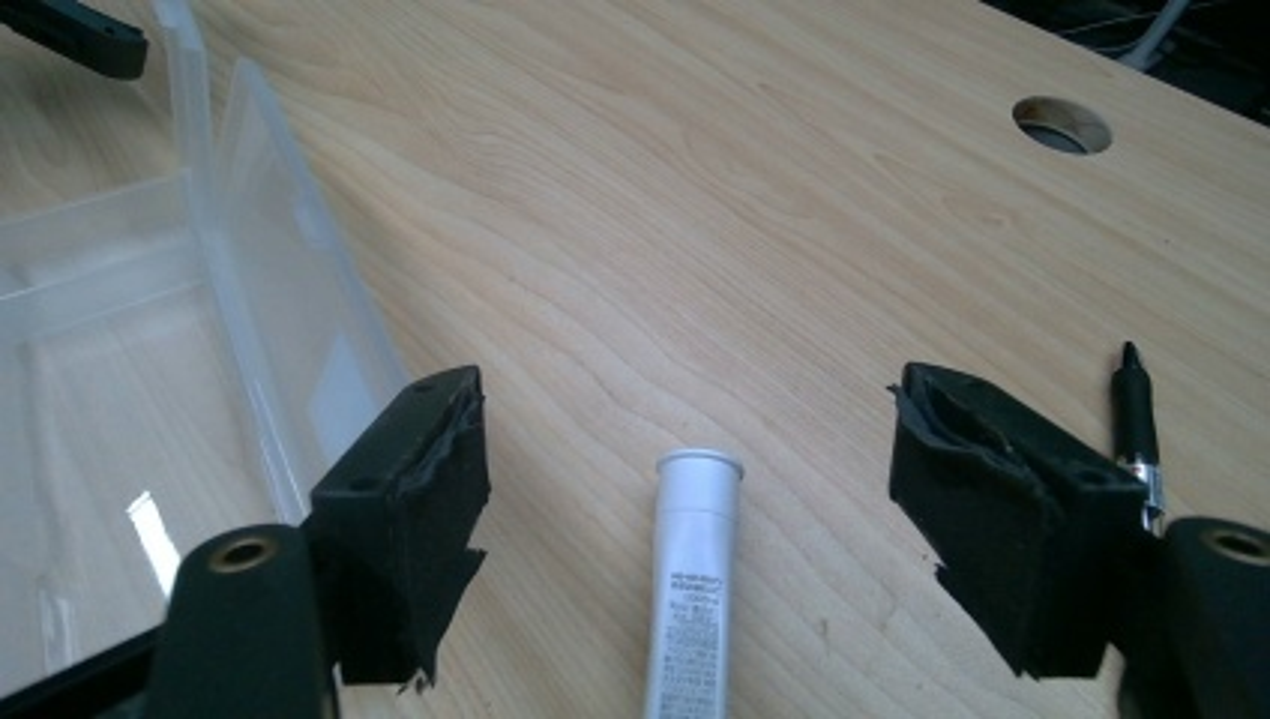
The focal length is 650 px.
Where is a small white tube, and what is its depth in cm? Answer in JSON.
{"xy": [699, 489], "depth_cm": 18.2}
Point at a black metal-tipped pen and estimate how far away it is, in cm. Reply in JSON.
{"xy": [1130, 381], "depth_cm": 23.1}
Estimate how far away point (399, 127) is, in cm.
31.0
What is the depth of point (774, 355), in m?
0.24
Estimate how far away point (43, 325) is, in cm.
23.4
